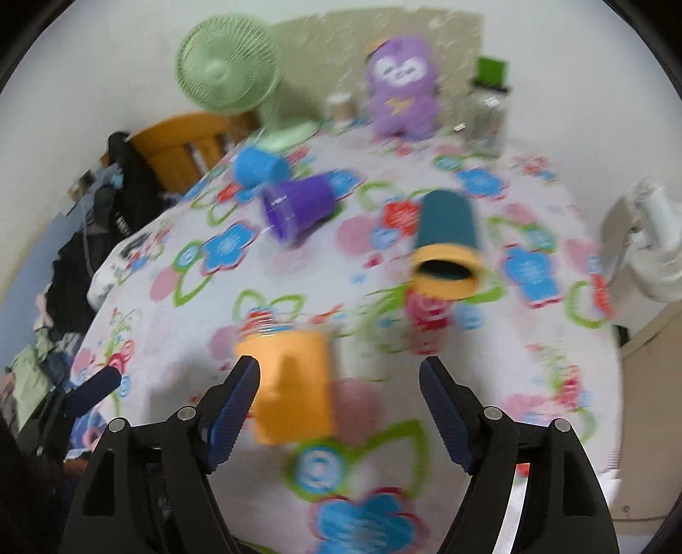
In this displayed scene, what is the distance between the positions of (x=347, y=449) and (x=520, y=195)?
39.3 cm

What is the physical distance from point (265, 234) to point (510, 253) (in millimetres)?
300

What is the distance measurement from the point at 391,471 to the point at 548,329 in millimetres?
193

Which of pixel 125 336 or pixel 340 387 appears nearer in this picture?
pixel 340 387

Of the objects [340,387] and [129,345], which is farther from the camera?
[129,345]

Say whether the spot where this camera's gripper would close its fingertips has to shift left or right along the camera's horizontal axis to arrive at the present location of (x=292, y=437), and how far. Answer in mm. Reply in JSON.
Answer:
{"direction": "left", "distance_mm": 32}

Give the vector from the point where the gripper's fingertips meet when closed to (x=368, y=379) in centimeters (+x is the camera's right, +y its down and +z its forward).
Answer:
(2.3, 3.4, 7.3)

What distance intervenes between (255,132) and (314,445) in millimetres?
652

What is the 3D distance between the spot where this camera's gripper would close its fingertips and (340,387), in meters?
0.083

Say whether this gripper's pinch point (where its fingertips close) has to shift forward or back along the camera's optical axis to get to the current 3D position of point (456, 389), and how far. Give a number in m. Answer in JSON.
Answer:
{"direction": "back", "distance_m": 0.042}

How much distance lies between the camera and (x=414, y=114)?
15.16 inches

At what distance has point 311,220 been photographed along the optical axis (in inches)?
11.19

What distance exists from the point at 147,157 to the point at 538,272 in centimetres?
120.5

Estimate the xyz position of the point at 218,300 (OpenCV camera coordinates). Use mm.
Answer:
(-136, 9, 274)

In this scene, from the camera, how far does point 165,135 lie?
2.062 feet

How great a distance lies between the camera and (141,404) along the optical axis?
210 millimetres

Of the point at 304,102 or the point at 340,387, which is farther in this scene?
the point at 304,102

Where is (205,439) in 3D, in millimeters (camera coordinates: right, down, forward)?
(-41, 46, 64)

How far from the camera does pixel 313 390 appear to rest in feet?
0.537

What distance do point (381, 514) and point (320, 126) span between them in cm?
68.0

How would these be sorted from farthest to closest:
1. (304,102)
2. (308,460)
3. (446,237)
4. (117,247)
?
(117,247), (304,102), (446,237), (308,460)

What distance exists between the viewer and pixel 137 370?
235mm

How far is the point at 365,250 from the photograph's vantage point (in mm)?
280

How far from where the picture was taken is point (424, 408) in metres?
0.181

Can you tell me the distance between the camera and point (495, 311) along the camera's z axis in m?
0.215

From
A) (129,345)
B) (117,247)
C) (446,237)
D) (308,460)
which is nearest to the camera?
(308,460)

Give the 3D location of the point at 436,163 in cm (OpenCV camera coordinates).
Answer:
(15.7, -20.8, 36.8)
